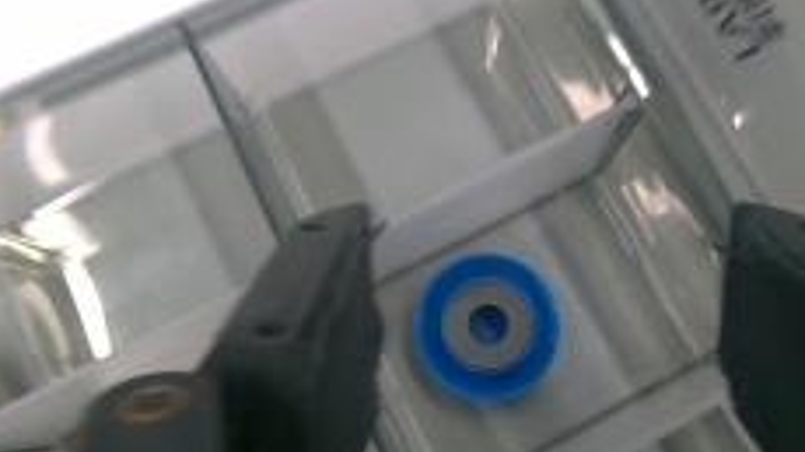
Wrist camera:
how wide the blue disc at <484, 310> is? approx. 29 millimetres
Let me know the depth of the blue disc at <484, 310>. approx. 156 millimetres
